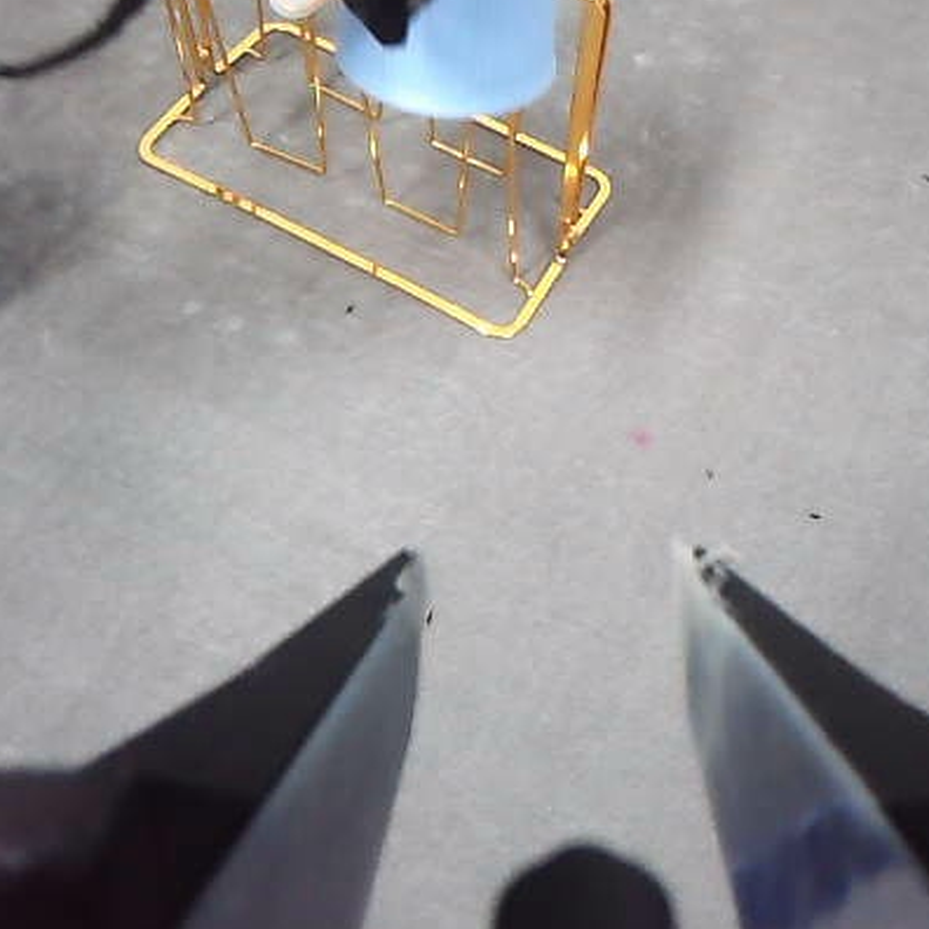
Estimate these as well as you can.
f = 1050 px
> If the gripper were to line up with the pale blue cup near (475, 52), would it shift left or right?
left
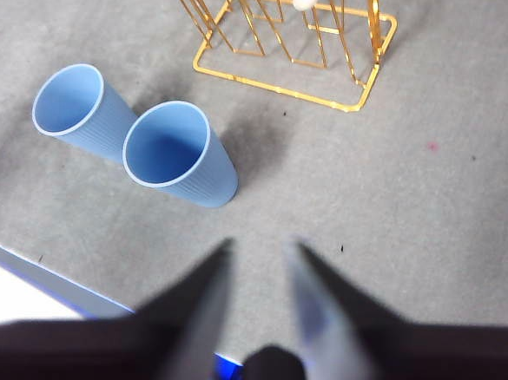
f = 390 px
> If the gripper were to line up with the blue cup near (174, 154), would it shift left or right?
left
